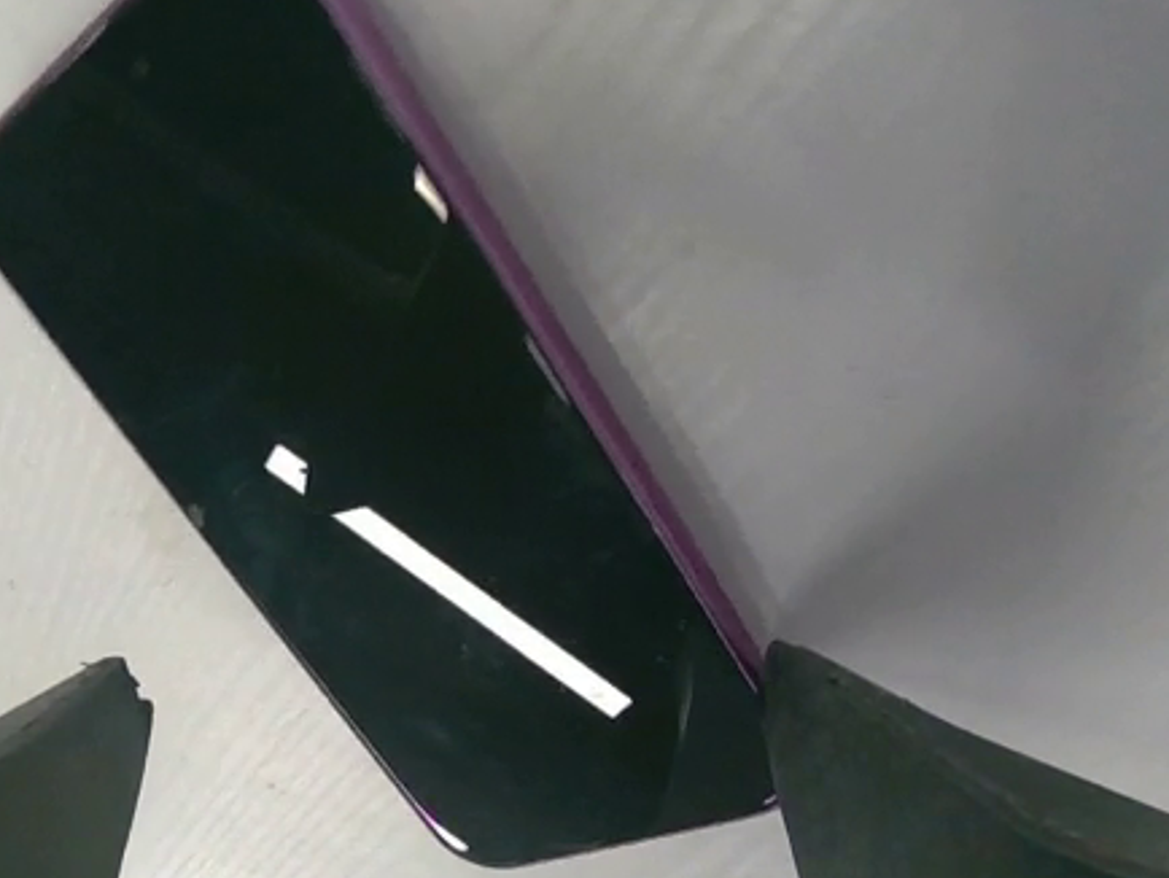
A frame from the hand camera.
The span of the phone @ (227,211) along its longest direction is 0.146 m.
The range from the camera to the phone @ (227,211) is 0.144 m.
